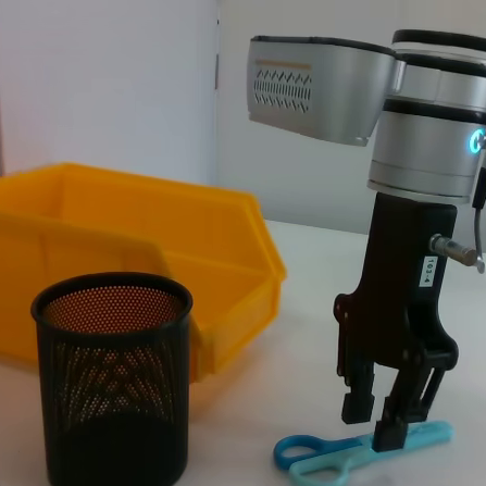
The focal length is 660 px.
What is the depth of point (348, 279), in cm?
68.5
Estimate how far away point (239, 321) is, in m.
0.456
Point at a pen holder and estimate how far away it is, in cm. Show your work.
Position in the image: (112, 439)
Edge pixels: (41, 389), (187, 389)
Size in the image = 187 - 41 = 146 px
Physical size ≈ 7.4 cm
Distance from the camera = focal length * physical size / size in the image = 660 * 7.4 / 146 = 33.5 cm
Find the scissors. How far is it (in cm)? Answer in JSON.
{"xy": [341, 456], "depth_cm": 39.5}
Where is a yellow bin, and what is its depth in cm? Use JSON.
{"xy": [30, 231], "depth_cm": 43.2}
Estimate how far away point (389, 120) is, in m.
0.313
